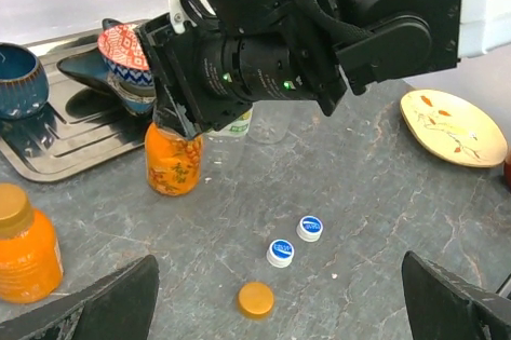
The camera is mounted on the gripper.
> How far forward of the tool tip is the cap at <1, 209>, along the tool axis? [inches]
5.0 inches
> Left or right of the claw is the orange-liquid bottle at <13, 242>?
Left
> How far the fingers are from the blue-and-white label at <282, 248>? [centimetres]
34.4 centimetres
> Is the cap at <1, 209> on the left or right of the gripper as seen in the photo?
Left
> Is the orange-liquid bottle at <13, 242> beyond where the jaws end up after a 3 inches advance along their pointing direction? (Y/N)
Y
